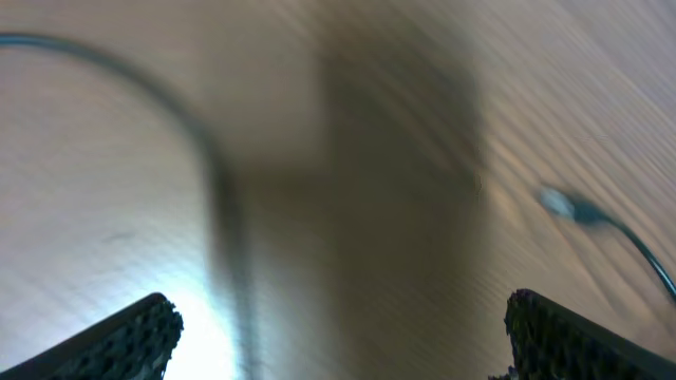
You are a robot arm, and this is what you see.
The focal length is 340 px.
The left/right gap between the gripper fingers and the small plug measures 15.0 centimeters to the right.
Depth-wise, along the approach, the small plug lies in front of the fingers by 12.3 centimeters.
